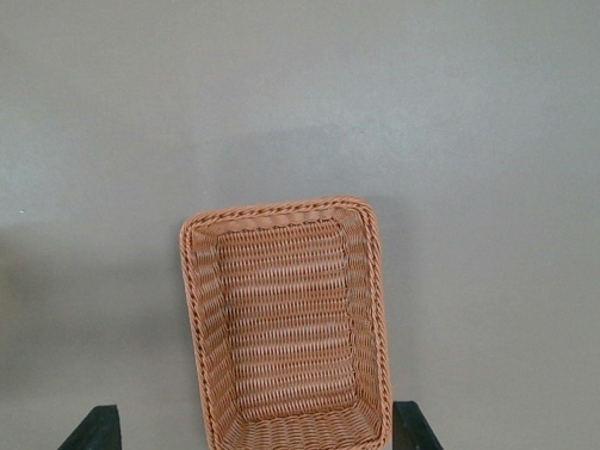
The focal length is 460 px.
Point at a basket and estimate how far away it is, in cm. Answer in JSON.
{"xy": [283, 288], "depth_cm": 63.3}
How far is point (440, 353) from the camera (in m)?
0.645
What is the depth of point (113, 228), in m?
0.629
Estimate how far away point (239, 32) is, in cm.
59.0
